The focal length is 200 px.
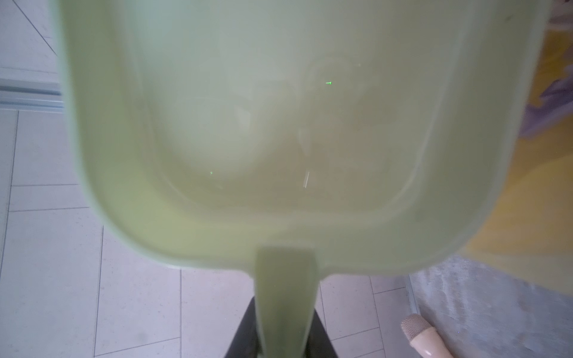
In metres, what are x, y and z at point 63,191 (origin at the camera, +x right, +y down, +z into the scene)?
(-0.361, 0.000, 0.337)

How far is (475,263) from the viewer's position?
294mm

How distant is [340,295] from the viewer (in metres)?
0.397

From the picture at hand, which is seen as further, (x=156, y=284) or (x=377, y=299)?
(x=377, y=299)

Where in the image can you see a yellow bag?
[533,201]

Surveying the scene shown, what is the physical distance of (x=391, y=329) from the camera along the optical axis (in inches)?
16.10

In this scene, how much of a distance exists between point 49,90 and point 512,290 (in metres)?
0.762

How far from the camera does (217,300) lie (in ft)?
1.166

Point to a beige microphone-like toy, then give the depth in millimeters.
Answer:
(421,338), 326 millimeters

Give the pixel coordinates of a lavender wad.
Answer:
(551,105)

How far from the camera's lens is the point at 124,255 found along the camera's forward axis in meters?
0.338

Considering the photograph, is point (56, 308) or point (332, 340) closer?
point (56, 308)

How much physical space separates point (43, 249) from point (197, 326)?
26.8 centimetres

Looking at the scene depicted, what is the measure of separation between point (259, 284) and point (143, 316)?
14.45 inches

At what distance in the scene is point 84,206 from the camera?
340mm

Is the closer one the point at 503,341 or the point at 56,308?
the point at 503,341

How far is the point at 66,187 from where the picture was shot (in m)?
0.340

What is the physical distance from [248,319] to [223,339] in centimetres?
34.1

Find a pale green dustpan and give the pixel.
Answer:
(279, 124)

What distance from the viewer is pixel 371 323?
0.403 meters

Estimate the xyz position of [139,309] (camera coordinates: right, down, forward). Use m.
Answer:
(-0.224, 0.181, 0.325)
